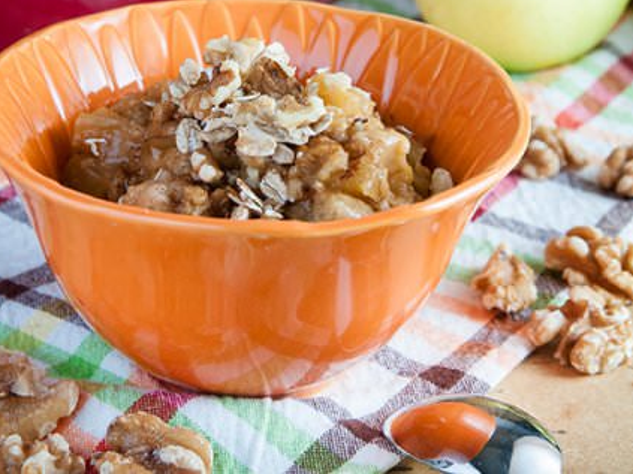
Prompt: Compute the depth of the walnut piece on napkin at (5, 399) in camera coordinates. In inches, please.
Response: around 19.7 in

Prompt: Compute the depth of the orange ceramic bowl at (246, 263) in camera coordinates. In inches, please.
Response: around 18.2 in

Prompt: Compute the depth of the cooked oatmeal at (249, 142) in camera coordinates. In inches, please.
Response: around 19.1 in

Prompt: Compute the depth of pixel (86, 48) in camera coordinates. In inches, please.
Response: around 21.6 in

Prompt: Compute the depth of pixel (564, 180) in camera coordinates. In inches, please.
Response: around 24.4 in

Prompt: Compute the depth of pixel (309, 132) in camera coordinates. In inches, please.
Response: around 19.2 in

